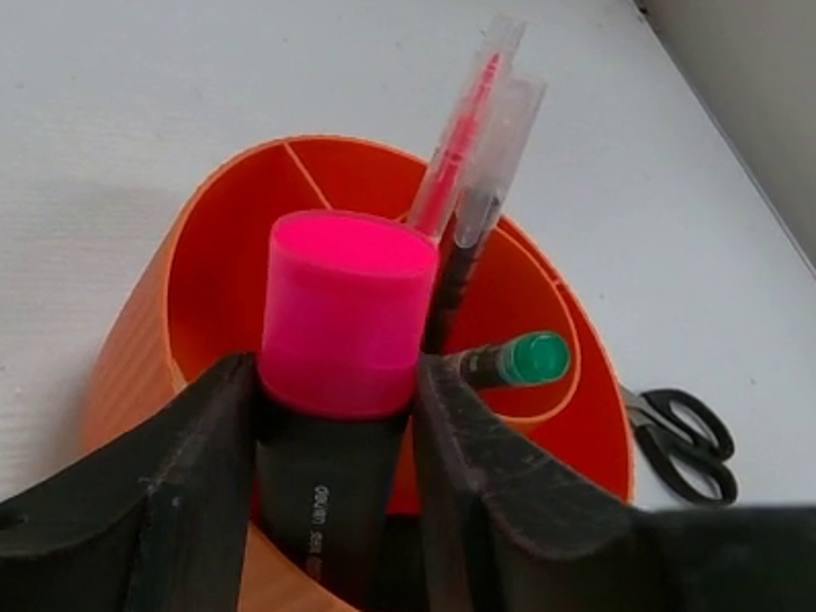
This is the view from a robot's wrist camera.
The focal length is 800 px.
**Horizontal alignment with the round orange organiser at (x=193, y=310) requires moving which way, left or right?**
left

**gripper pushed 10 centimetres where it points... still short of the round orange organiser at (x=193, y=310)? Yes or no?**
no

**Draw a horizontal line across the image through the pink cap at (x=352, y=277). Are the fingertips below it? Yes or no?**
yes

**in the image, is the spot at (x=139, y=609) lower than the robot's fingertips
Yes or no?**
yes

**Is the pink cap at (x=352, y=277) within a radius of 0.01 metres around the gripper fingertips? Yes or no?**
no

